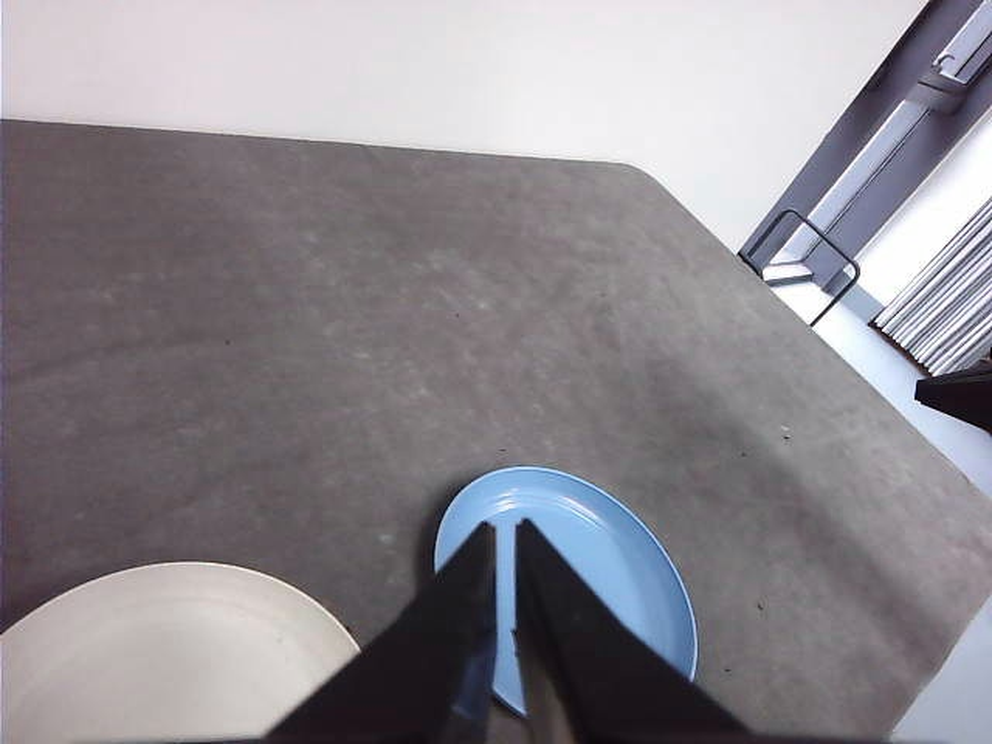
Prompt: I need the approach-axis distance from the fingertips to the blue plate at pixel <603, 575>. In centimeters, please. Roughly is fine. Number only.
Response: 34

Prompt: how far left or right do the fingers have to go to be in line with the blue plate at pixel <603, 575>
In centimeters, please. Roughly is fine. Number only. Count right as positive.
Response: +7

